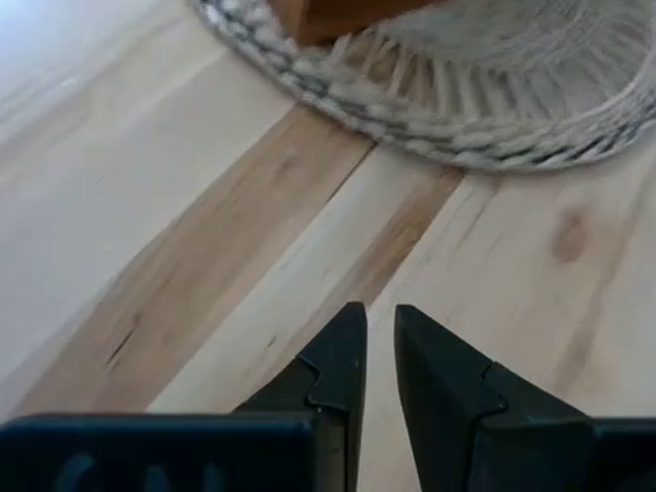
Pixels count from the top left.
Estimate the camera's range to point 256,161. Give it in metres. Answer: Maybe 0.202 metres.
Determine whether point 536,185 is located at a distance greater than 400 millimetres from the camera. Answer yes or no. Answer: No
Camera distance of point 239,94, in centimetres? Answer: Looks like 21.2 centimetres.
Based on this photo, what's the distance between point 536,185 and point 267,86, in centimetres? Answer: Approximately 14.8 centimetres.
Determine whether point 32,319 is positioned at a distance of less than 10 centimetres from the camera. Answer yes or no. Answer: No
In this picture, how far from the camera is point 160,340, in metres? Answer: I'd say 0.168 metres.
